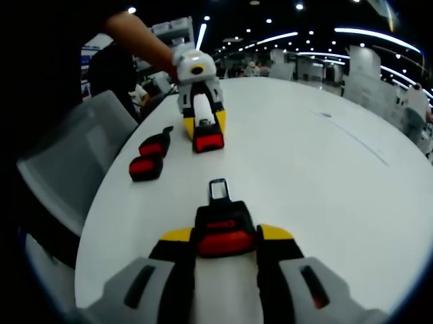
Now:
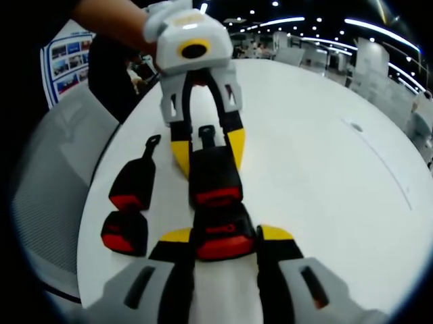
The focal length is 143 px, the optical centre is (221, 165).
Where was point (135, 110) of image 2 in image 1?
[150, 116]
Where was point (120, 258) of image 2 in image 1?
[138, 187]
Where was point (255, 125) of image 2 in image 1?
[239, 118]
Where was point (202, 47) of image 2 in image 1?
[201, 68]
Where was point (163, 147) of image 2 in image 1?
[175, 132]
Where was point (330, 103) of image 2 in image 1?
[307, 103]
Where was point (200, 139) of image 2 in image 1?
[200, 125]
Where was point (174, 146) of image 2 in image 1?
[185, 121]
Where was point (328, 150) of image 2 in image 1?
[292, 127]
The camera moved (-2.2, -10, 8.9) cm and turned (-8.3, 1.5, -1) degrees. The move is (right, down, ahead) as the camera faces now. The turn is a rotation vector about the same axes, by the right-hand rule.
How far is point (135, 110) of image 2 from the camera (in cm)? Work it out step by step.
Same point in image 1: (150, 116)
Lens distortion: too large to triangulate
Depth by eye: about 39.7 cm
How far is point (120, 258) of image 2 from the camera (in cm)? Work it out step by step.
Same point in image 1: (138, 187)
Lens distortion: too large to triangulate
Depth by eye: about 10.4 cm
